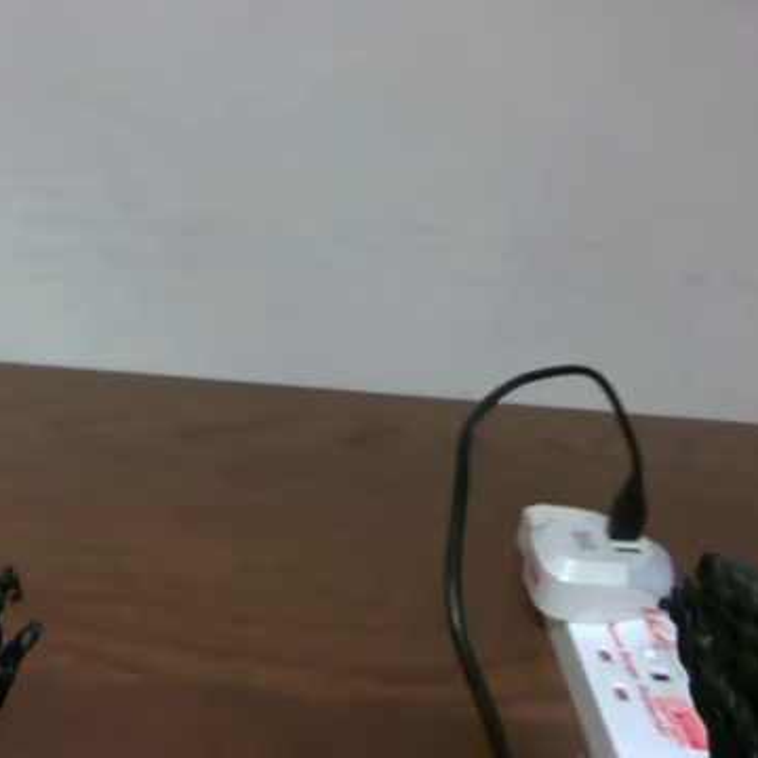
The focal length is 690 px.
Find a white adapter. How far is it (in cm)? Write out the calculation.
Pixel: (596, 580)
Endpoints: (525, 563), (670, 563)
Size in the image = 670 - 525 = 145 px
Physical size ≈ 7.2 cm
Depth = focal length × physical size / size in the image = 690 × 7.2 / 145 = 34.3 cm
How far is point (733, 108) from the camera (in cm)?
52.5
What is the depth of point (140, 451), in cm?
52.8
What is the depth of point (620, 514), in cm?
35.4
